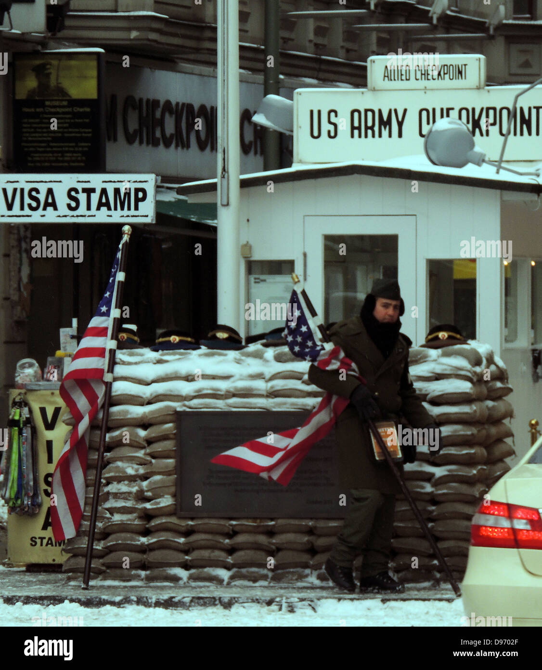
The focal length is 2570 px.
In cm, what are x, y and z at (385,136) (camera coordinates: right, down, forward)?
(111, -192, 2489)

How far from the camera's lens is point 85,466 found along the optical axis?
16000 millimetres

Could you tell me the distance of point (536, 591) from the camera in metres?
9.88

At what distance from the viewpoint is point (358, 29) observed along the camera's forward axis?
43.3m

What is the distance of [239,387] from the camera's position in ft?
52.1

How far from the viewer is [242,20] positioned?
39594mm

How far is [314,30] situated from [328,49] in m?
0.79

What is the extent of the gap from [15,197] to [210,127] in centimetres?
2088

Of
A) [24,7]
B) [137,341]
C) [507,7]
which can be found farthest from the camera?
[507,7]

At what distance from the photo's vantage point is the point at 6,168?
105 feet

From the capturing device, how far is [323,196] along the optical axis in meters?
21.5

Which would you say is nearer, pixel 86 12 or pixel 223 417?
pixel 223 417

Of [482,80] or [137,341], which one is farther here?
[482,80]

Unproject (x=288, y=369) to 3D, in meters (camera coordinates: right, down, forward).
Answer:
(0.11, 0.22, 15.89)

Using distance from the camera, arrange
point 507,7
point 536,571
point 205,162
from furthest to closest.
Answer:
point 507,7
point 205,162
point 536,571

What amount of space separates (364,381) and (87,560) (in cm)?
199

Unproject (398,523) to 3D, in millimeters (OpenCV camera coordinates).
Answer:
(770, 1136, 15484)

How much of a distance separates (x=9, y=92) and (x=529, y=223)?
11591 millimetres

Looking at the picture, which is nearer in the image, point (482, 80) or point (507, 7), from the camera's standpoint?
point (482, 80)

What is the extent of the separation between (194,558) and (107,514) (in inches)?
24.4

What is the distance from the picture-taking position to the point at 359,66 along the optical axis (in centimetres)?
4378

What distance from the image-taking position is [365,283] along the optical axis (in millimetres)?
21594

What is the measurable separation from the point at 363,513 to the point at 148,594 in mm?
1362
